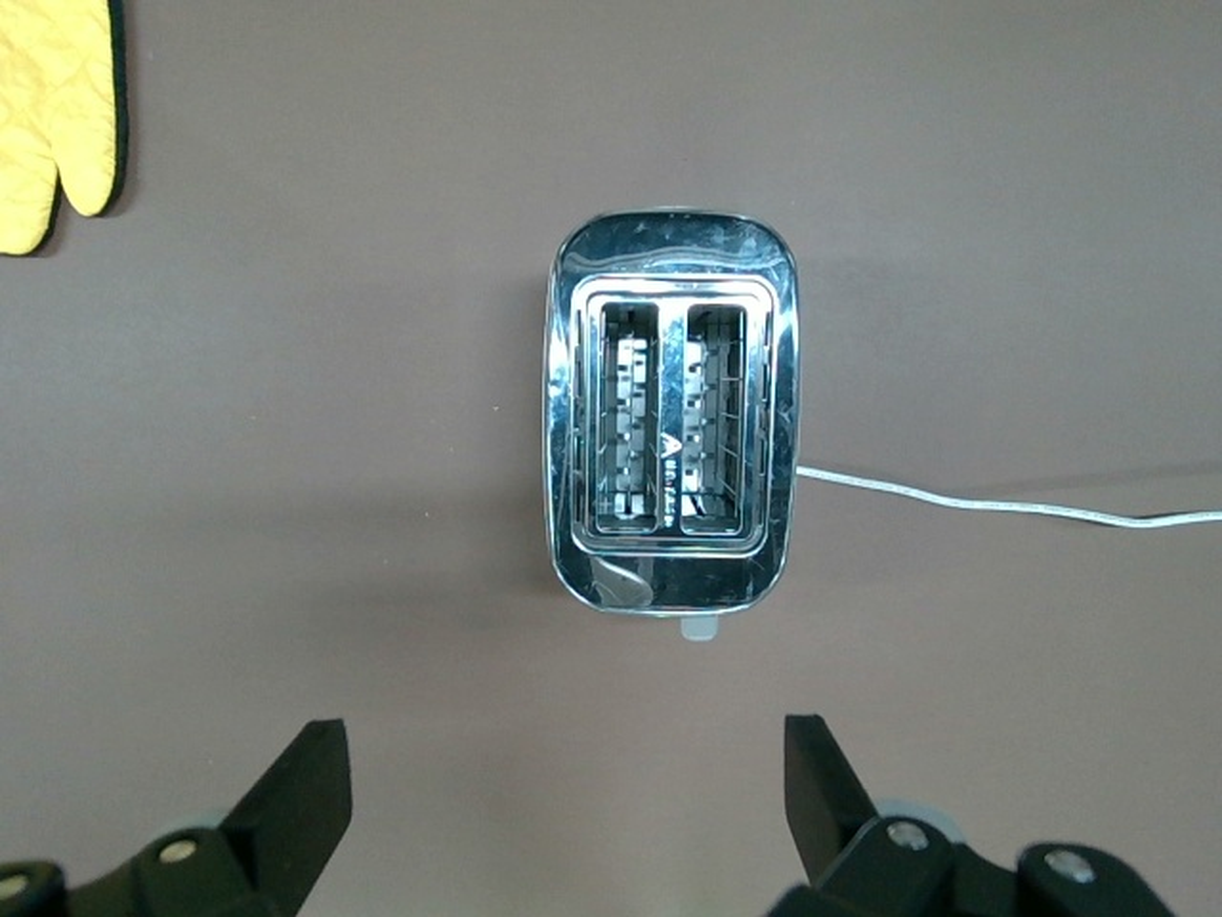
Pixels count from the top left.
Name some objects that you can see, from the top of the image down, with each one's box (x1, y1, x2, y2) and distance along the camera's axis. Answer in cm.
1. yellow oven mitt: [0, 0, 126, 254]; 58.3 cm
2. silver toaster: [544, 210, 800, 638]; 43.9 cm

